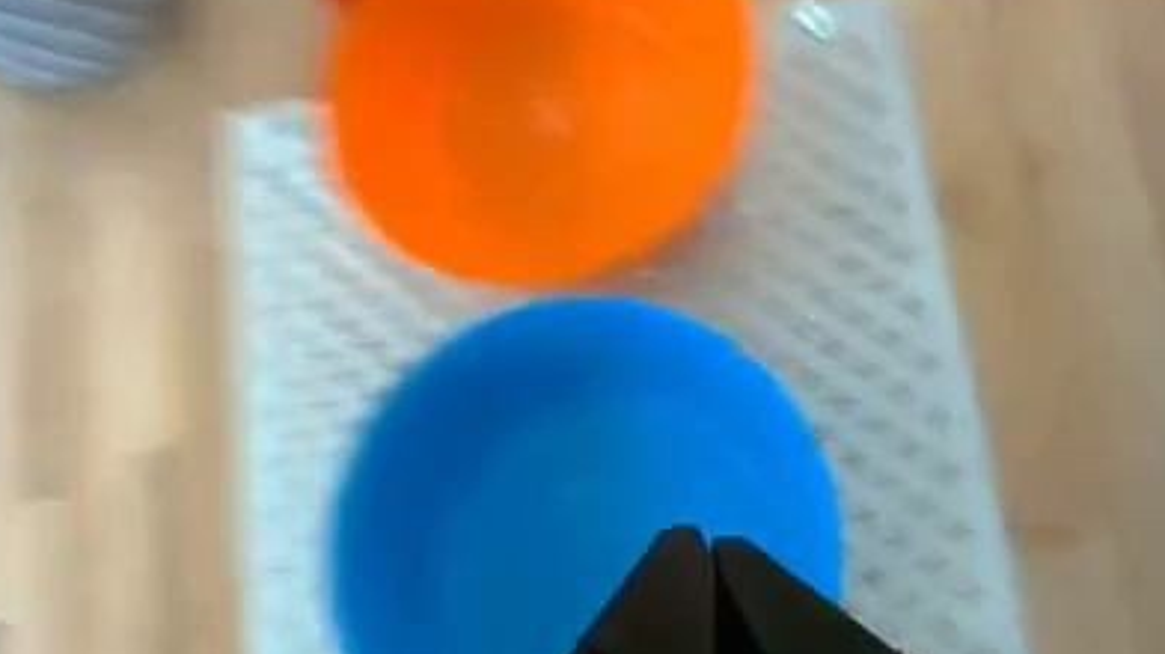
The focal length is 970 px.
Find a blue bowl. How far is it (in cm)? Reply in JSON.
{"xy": [586, 429], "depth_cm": 26.5}
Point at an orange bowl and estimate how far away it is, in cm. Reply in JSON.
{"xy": [542, 66], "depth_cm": 29.4}
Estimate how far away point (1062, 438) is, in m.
0.386
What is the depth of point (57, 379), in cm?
46.1
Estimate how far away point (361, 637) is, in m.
0.227
